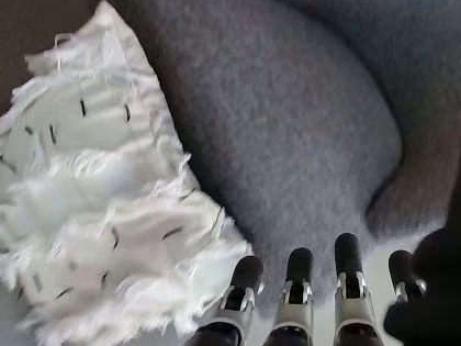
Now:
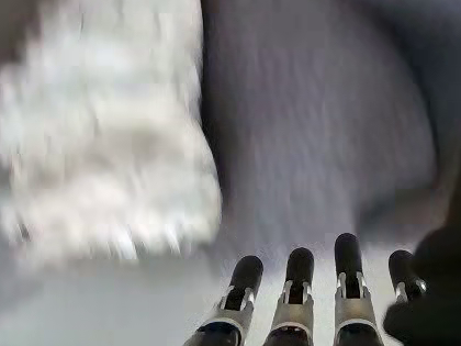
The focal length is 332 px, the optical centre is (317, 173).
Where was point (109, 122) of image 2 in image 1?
[129, 232]
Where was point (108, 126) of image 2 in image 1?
[130, 236]
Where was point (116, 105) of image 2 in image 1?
[131, 215]
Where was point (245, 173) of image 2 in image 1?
[264, 224]
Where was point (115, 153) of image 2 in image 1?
[148, 258]
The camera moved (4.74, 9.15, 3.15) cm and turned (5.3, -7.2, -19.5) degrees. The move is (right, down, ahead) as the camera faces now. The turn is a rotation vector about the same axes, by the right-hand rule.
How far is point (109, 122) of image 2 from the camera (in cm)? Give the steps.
In image 1: (129, 232)
Lens distortion: small
Corrected for the turn = (129, 232) rotated by (-5.3, 7.2, 19.5) degrees = (165, 202)
Disparity in y = 202 − 122 = 80 px
Pixels from centre = 202 − 173 = 29 px
Depth = (focal length × move down − pixels from centre × move ahead) ÷ disparity = (332 × 9.15 − 29 × 3.15) ÷ 80 = (3037.8 − 91.35) ÷ 80 = 2946.45 ÷ 80 = 36.8 cm
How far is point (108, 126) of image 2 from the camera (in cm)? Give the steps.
In image 1: (130, 236)
Lens distortion: small
Corrected for the turn = (130, 236) rotated by (-5.3, 7.2, 19.5) degrees = (164, 206)
Disparity in y = 206 − 126 = 80 px
Pixels from centre = 206 − 173 = 33 px
Depth = (focal length × move down − pixels from centre × move ahead) ÷ disparity = (332 × 9.15 − 33 × 3.15) ÷ 80 = (3037.8 − 103.95) ÷ 80 = 2933.85 ÷ 80 = 36.7 cm
